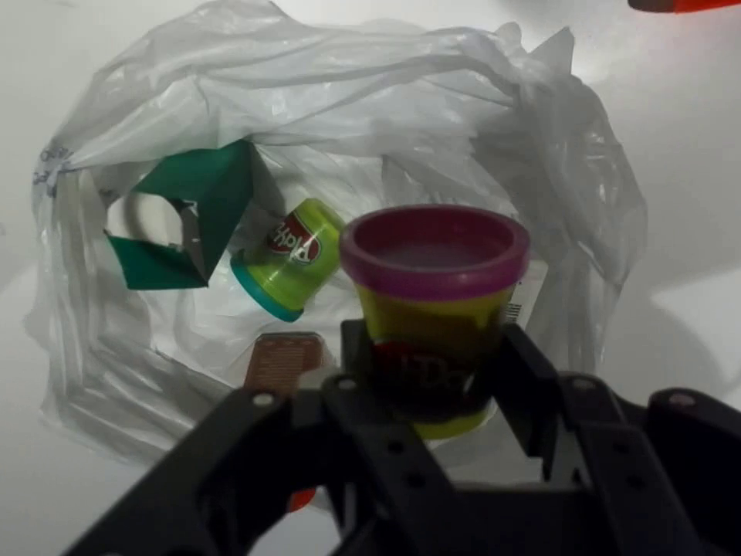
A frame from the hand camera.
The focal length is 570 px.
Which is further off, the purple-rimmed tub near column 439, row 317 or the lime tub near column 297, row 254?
the lime tub

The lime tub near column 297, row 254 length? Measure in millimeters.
around 64 mm

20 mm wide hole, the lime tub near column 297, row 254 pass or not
no

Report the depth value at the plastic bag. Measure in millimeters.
around 254 mm

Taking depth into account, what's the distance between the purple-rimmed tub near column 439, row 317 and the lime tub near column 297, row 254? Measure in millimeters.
around 170 mm

